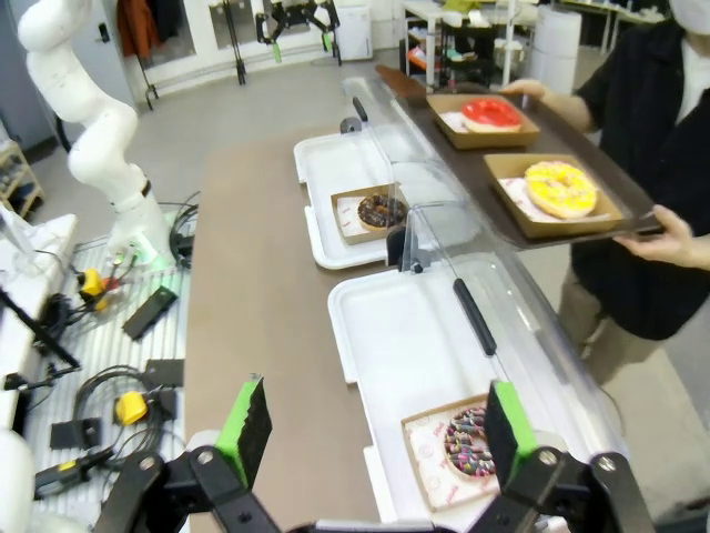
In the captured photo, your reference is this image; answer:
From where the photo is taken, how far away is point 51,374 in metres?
0.69

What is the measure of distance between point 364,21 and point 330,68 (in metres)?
0.62

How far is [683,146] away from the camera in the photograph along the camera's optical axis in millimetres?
402

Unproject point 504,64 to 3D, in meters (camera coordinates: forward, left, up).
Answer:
(2.802, -1.202, 1.697)

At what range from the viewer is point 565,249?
1.84 metres

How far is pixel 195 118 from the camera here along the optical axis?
324.8 cm

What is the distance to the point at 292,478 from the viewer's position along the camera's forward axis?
480 mm

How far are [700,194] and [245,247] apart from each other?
0.79 metres

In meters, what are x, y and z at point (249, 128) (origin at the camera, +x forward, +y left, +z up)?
(2.968, 0.840, 1.159)

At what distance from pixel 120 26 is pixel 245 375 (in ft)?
13.47

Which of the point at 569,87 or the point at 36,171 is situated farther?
the point at 36,171

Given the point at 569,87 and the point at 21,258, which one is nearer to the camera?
the point at 21,258

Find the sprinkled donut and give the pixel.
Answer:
(475, 439)

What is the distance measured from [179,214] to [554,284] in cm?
157.2

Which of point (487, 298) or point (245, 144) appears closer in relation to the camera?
point (487, 298)

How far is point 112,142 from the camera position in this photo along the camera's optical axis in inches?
28.35

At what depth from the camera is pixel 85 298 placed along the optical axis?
0.84 metres

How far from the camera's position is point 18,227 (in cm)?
77.3
